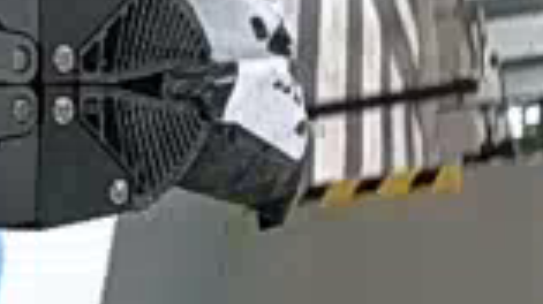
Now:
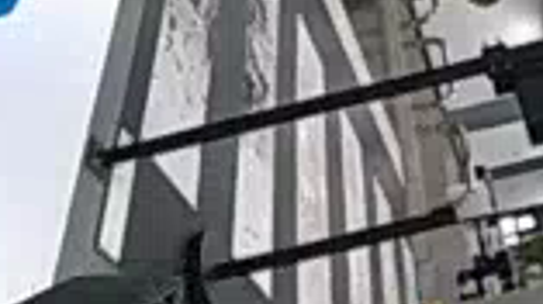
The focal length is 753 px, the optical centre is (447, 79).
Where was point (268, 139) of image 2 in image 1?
[293, 2]
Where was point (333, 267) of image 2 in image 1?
[348, 128]
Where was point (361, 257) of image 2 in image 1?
[374, 123]
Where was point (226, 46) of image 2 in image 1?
out of view
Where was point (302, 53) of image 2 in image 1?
out of view
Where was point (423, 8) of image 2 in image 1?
out of view
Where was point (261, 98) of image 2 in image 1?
out of view
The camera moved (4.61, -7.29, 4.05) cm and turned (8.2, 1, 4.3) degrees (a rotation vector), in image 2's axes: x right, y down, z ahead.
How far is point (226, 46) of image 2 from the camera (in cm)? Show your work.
Same point in image 1: out of view, so can't triangulate
Depth by eye ≈ 339.4 cm
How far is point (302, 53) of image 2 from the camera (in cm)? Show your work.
Same point in image 1: out of view, so can't triangulate
Depth by eye ≈ 474.3 cm
